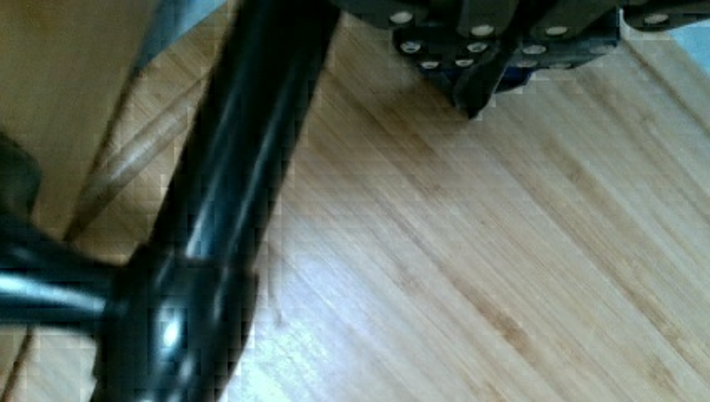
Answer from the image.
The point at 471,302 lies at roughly 18.4 centimeters from the camera.
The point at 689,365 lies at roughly 19.2 centimeters from the camera.
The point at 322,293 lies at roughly 17.7 centimeters from the camera.
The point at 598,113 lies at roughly 19.7 centimeters from the camera.
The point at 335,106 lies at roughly 18.5 centimeters from the camera.
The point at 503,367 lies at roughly 18.3 centimeters from the camera.
